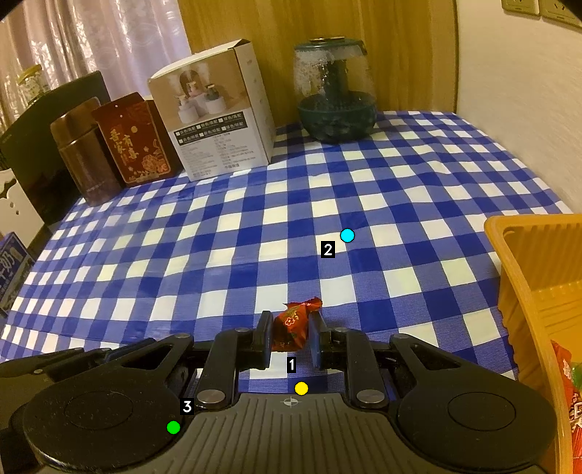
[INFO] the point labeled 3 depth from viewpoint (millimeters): 44
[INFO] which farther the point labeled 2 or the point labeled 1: point labeled 2
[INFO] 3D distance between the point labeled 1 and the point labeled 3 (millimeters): 135
